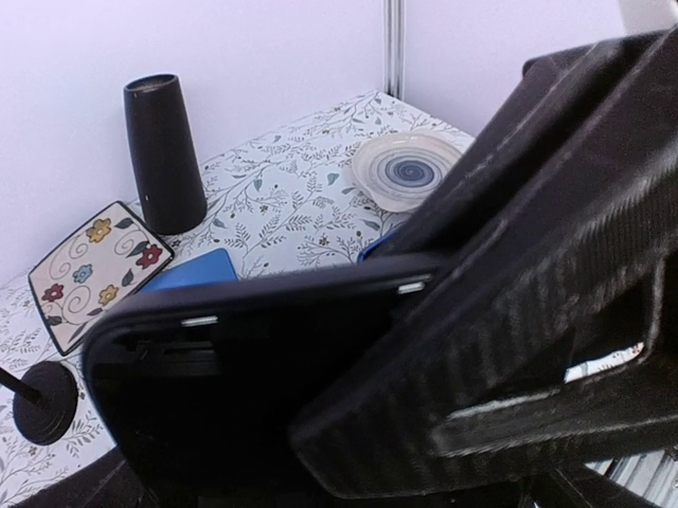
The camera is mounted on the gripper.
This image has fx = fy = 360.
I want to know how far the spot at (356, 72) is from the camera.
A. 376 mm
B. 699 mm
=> B.
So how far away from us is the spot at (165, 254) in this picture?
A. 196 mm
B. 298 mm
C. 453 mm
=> C.
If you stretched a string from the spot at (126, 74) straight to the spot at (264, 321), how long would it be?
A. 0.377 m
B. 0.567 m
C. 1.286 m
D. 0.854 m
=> B.
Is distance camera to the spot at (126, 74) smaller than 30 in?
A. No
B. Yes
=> B.
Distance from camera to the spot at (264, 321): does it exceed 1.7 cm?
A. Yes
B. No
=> A.
